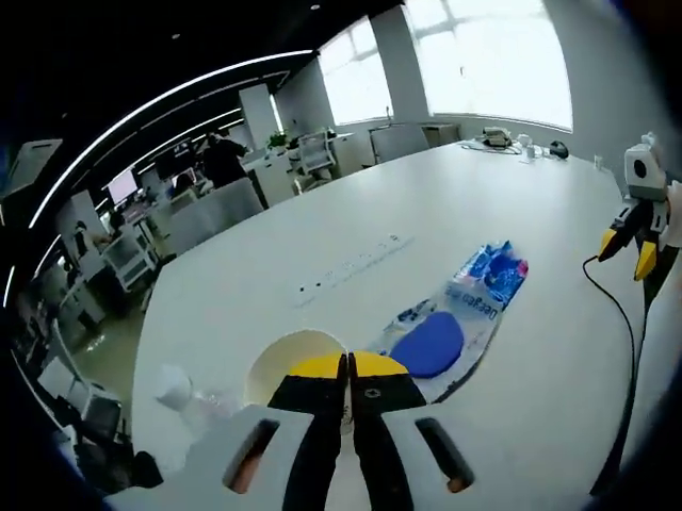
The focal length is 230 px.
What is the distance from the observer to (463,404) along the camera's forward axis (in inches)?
7.34

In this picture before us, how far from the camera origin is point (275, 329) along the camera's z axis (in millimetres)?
347

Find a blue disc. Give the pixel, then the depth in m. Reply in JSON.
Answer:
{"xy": [428, 344], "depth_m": 0.254}

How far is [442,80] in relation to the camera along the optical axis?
6.056 feet

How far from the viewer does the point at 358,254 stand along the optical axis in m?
0.471

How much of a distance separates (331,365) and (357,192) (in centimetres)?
74.7

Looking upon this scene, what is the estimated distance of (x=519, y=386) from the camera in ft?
0.566

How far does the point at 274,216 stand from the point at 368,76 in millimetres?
3245

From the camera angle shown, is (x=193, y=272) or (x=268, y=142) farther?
(x=268, y=142)

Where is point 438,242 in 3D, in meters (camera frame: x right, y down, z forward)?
(0.190, -0.023, 0.445)

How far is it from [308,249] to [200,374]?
36.6cm

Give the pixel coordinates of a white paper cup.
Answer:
[278,357]

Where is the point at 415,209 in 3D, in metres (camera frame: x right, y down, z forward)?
(0.182, -0.119, 0.585)

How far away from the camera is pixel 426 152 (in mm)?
1135

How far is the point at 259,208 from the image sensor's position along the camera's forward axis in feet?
3.097

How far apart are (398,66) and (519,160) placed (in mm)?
2359

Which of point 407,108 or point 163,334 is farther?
point 407,108

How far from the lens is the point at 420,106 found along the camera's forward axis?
90.39 inches

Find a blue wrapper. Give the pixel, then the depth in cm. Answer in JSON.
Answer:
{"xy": [492, 272], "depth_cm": 31.6}

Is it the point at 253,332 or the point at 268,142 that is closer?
the point at 253,332

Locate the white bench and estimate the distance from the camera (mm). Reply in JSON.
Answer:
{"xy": [352, 224], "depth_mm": 592}
